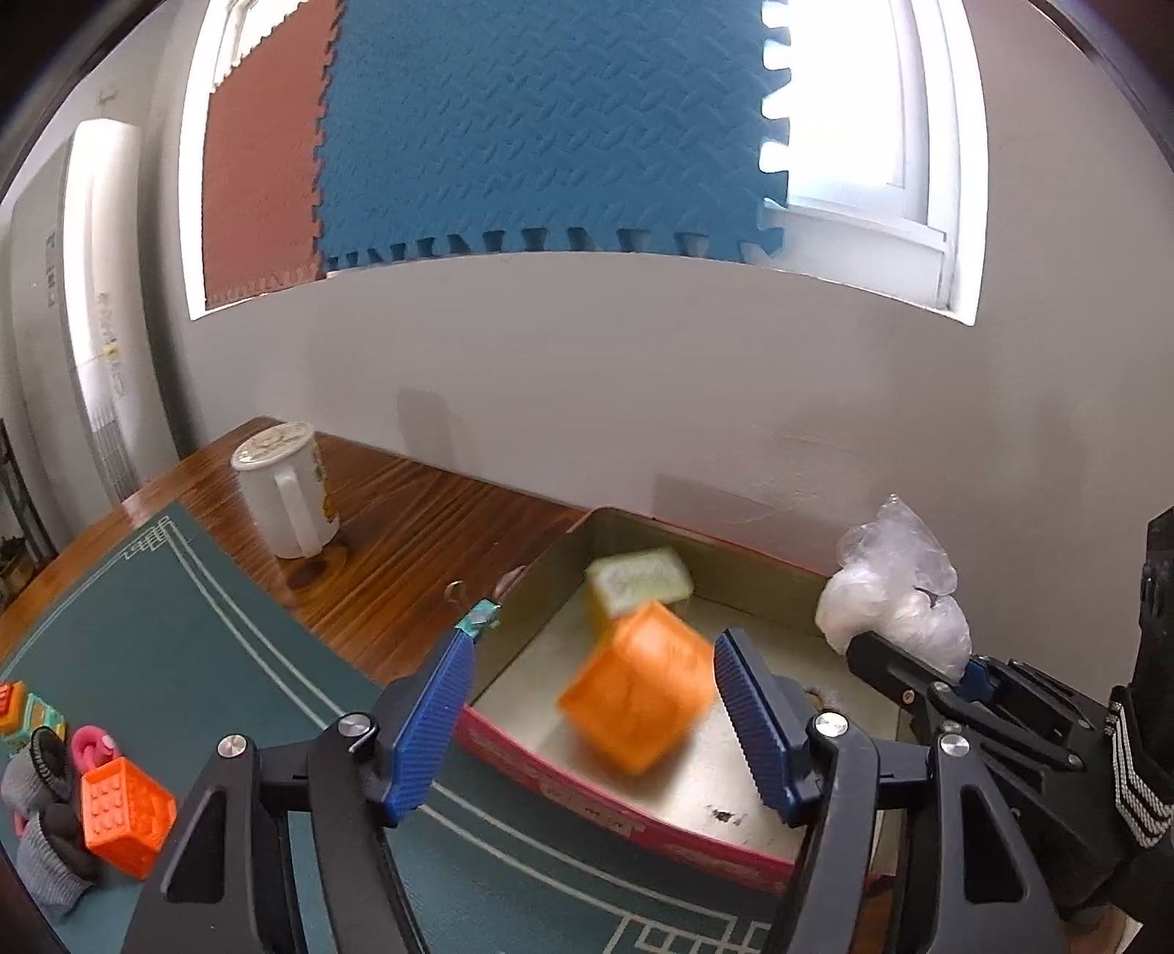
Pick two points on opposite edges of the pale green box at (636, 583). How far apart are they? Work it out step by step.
Physical size ~ 6.0 cm
Endpoints: (591, 602), (684, 564)
Size in pixels = sqrt((684 - 591)**2 + (602 - 564)**2) = 100 px
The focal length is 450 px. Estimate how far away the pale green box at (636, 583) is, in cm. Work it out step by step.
Distance = focal length * physical size / size in pixels = 450 * 6.0 / 100 = 27.0 cm
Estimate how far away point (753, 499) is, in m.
0.325
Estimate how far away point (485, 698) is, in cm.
24.0
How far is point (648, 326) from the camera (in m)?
0.294
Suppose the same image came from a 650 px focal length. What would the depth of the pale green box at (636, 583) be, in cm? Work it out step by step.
Distance = focal length * physical size / size in pixels = 650 * 6.0 / 100 = 39.0 cm
